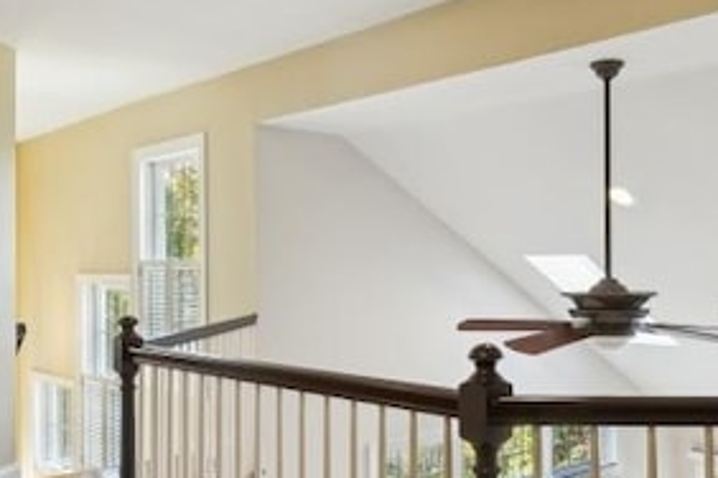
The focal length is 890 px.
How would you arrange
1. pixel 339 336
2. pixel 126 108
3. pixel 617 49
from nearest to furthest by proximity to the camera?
pixel 617 49 → pixel 339 336 → pixel 126 108

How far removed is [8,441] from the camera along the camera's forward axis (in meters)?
5.25

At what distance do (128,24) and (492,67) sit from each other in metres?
1.96

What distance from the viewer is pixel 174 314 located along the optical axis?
664 centimetres

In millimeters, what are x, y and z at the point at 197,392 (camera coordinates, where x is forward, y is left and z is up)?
(3135, 551, -537)

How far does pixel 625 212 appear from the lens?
5293 mm

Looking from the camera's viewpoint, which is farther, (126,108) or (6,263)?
(126,108)

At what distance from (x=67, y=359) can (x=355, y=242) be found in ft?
11.7

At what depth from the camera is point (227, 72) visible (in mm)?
5847

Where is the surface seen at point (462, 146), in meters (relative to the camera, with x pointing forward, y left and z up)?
(5.58, -0.66, 0.58)

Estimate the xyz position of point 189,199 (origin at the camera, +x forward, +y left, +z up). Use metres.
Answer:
(6.63, 1.20, 0.27)

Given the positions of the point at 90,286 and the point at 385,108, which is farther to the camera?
the point at 90,286

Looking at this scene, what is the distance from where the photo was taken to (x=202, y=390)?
3019 millimetres

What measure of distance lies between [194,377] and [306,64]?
2404 mm

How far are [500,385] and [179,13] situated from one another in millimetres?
3265

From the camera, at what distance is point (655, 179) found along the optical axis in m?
4.83

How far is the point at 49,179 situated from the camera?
848 centimetres

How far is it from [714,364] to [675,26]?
4279 millimetres

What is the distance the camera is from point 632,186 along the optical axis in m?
4.99

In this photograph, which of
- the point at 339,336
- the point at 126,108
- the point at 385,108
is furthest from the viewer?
the point at 126,108

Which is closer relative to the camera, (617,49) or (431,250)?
(617,49)

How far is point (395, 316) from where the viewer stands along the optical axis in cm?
628

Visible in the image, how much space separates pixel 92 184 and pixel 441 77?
171 inches
